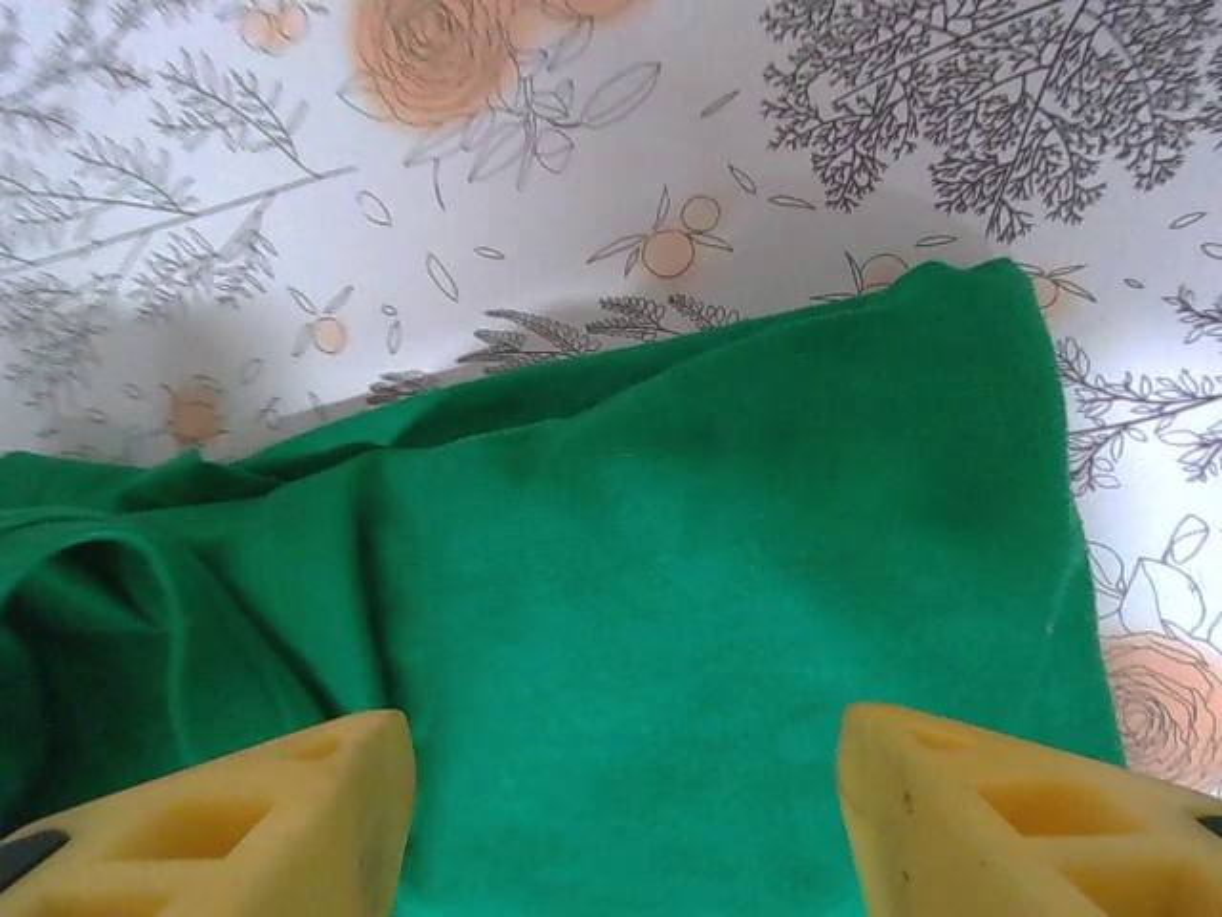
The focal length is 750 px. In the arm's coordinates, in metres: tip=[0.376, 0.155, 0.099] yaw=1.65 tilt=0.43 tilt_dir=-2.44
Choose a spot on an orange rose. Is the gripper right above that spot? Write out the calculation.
Orange rose: pixel (434, 56)
Going straight down, the gripper lands at: (680, 640)
Gap right in the image ~ -0.064 m
Gap up in the image ~ 0.123 m
Image right, in the arm's axes = (cos(yaw), sin(yaw)) = (cos(1.65), sin(1.65)) = (-0.079, 0.997)
Image up, in the arm's axes = (-sin(yaw), cos(yaw)) = (-0.997, -0.079)
Move = gap right * image right + gap up * image up = -0.064 * (-0.079, 0.997) + 0.123 * (-0.997, -0.079) = (-0.118, -0.074) m
New position = tip + move = (0.376, 0.155) + (-0.118, -0.074) = (0.258, 0.081) m
Distance to move = sqrt((-0.118)**2 + (-0.074)**2) = 0.139 m
Lined up (within 0.02 m)? 0.139 >= 0.02, so no
